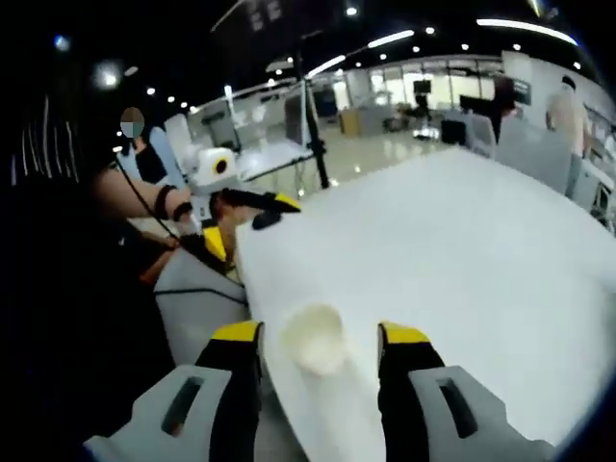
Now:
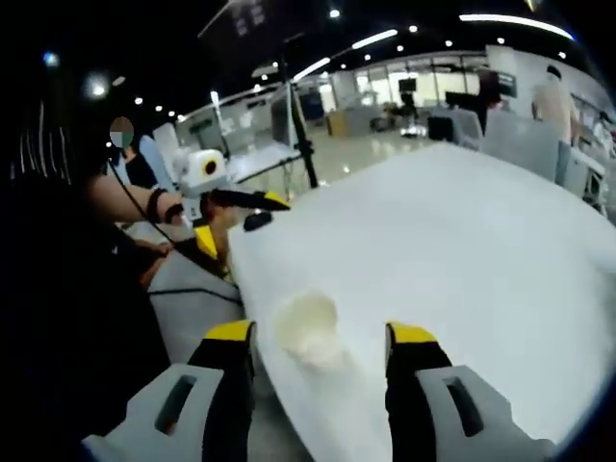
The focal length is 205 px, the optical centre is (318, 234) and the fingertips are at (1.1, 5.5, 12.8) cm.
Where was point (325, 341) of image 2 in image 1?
[328, 350]
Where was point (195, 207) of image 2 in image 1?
[205, 207]
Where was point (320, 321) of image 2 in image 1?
[324, 331]
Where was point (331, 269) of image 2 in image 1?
[338, 275]
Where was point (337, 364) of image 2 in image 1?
[339, 370]
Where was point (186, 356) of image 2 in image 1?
[192, 357]
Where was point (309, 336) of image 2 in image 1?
[312, 344]
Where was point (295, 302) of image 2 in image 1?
[301, 313]
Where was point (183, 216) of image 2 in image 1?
[191, 214]
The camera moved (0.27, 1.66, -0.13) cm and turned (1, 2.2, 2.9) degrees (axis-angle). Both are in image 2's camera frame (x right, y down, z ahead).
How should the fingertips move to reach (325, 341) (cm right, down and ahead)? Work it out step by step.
Match in image 1: (328, 350)
Lens distortion: too large to triangulate
Depth ≈ 17.3 cm
Right of the camera ≈ 0.7 cm
Down from the camera ≈ 10.1 cm
From the fingertips = (right, down, depth) − fingertips = (0.7, 10.1, 17.3) − (1.1, 5.5, 12.8) = (-0.4, 4.6, 4.5) cm
If I closed now, would that point be between the fingertips? no
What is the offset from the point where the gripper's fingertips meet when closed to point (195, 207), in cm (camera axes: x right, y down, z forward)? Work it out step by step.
Match in image 1: (205, 207)
Lens distortion: too large to triangulate
Depth ≈ 26.1 cm
Right of the camera ≈ -18.1 cm
Down from the camera ≈ -4.0 cm
From the fingertips = (right, down, depth) − fingertips = (-18.1, -4.0, 26.1) − (1.1, 5.5, 12.8) = (-19.2, -9.5, 13.3) cm
If I closed now, would that point be between the fingertips? no
